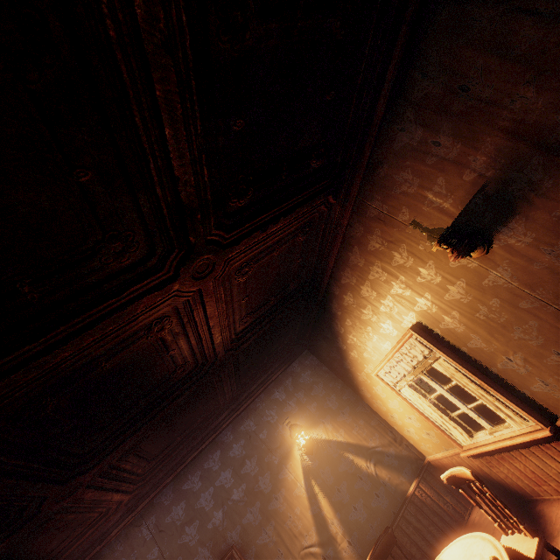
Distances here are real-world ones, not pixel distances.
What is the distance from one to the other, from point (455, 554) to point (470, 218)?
11.2ft

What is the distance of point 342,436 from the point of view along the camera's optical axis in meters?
5.16

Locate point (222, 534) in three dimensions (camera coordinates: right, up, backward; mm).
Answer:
(-859, -3809, -4195)

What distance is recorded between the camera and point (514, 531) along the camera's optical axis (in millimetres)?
2867

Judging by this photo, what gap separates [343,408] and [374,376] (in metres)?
1.21

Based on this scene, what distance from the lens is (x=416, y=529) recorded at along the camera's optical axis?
4.36m

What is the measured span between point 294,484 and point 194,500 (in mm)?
1604

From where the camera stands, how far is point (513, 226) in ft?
7.47

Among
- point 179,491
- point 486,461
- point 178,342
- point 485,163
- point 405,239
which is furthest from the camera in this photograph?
point 179,491

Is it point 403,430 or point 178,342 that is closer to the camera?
point 178,342

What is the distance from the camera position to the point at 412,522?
174 inches

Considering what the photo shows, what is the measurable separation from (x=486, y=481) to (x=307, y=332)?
3.47 metres

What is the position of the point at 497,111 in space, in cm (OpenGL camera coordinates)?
(154, 119, -199)

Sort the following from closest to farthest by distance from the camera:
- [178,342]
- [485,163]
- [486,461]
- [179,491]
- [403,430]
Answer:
[485,163] < [178,342] < [486,461] < [179,491] < [403,430]

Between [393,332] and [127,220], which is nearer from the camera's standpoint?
[127,220]

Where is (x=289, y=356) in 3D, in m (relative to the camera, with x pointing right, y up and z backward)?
(0.20, -1.64, -5.99)

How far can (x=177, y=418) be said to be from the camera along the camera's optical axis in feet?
12.1

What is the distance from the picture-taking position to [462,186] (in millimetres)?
2387

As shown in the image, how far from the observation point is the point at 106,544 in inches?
157

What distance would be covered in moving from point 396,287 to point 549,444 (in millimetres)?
2312

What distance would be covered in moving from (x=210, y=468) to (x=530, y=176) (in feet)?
18.4

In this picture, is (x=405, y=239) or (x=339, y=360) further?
(x=339, y=360)

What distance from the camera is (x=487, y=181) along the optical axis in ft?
7.35
